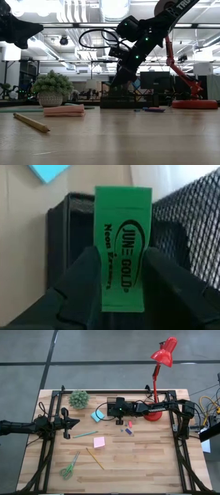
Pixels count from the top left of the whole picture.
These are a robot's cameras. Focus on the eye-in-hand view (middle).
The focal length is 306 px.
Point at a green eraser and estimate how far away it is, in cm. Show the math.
Position in the image: (123, 249)
Edge pixels: (119, 311), (124, 186)
Apparent span = √((124 − 119)² + (311 − 186)²) = 125 px
Physical span ≈ 4.5 cm
Distance from the camera = focal length × physical span ÷ apparent span = 306 × 4.5 ÷ 125 = 11.0 cm
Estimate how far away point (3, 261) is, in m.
0.168
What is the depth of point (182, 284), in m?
0.077
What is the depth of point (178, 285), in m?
0.076
